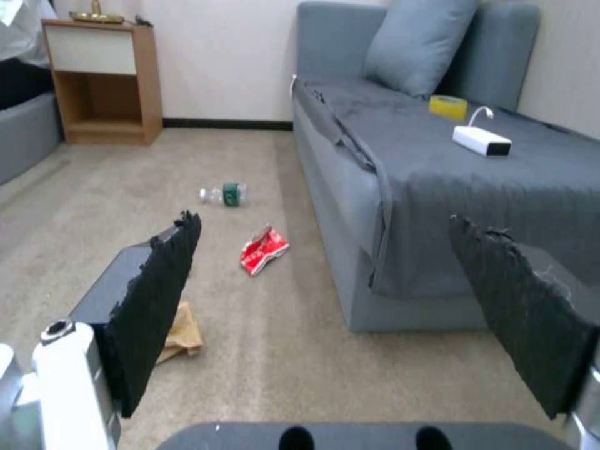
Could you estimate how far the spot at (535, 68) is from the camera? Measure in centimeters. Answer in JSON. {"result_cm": 111.2}
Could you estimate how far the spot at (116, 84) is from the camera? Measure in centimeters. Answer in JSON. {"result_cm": 179.1}
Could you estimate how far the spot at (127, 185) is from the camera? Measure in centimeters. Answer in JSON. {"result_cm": 125.8}
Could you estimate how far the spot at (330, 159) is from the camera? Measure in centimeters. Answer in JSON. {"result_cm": 78.4}
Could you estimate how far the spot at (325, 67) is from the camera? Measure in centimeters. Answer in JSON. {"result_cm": 177.4}
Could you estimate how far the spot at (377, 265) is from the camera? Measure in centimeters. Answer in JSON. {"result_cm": 55.5}
